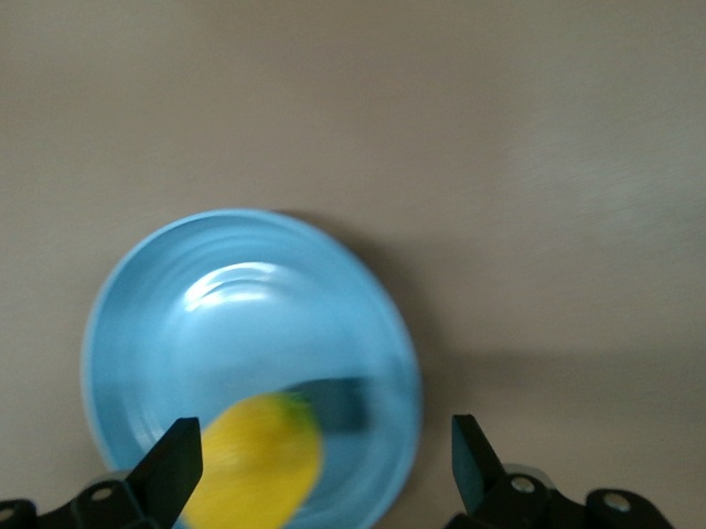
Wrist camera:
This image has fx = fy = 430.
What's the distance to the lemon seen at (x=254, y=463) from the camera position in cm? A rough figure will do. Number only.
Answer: 19
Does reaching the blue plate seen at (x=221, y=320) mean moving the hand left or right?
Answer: left
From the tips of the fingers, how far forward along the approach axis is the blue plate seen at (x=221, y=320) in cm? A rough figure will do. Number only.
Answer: 9
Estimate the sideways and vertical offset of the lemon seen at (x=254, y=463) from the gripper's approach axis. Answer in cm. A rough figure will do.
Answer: 3 left, then 3 down
